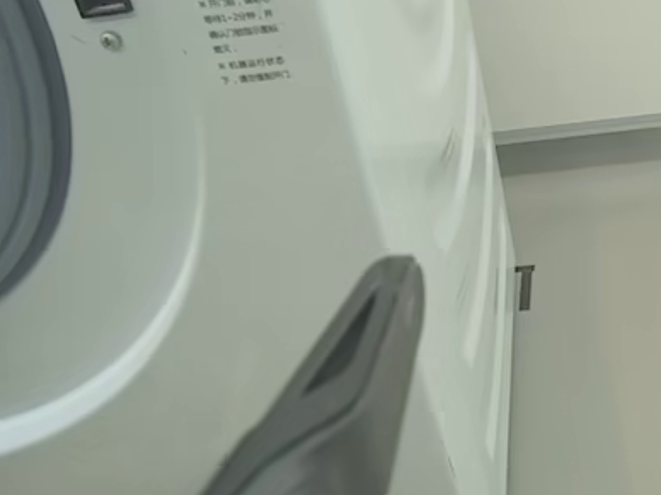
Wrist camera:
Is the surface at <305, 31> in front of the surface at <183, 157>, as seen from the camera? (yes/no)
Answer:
yes
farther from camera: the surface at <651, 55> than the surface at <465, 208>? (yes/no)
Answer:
yes
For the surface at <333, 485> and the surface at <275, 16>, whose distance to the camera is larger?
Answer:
the surface at <275, 16>
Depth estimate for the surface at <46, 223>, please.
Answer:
45.5 cm
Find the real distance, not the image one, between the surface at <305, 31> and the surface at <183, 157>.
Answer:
9.1 cm
